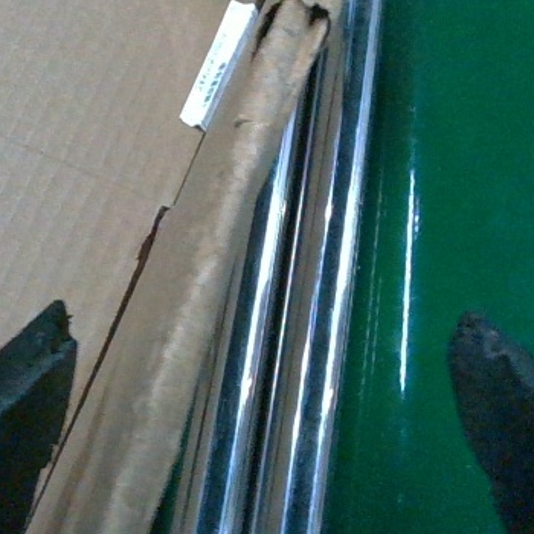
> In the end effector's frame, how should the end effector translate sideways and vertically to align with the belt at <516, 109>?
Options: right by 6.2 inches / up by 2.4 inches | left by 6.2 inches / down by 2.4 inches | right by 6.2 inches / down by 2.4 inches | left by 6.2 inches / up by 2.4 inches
right by 6.2 inches / down by 2.4 inches
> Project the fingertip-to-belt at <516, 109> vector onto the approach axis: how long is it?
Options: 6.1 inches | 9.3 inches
9.3 inches
